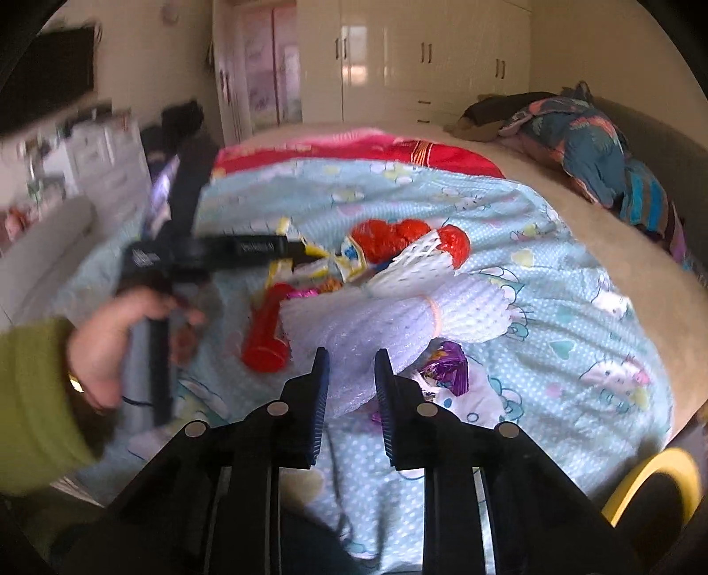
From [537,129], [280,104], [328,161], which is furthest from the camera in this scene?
[280,104]

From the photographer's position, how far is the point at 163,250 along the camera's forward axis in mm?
147

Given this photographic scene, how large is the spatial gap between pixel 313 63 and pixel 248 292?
2684mm

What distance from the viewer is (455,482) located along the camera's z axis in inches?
1.87

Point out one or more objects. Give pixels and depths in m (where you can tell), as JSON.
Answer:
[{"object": "purple foil wrapper", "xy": [447, 367], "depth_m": 0.168}, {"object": "green sleeve", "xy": [35, 398]}, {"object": "foam wrap", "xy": [390, 319], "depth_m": 0.134}]

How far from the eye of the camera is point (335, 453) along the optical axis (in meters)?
0.15

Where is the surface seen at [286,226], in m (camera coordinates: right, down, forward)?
(-0.070, -0.068, 0.282)

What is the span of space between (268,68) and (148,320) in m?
3.70

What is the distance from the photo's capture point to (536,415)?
0.17 meters

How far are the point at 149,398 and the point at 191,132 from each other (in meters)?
2.23

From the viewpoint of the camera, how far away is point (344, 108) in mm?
2202

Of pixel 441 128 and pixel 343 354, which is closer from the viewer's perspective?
pixel 343 354

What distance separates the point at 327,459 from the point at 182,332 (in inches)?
5.40

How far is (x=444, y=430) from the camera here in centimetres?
6.6

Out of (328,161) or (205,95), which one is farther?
(205,95)

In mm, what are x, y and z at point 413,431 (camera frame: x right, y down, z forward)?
(18, 41, 71)

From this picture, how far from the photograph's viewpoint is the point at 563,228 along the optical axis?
42.1 cm

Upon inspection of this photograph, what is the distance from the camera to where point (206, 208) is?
16.48 inches
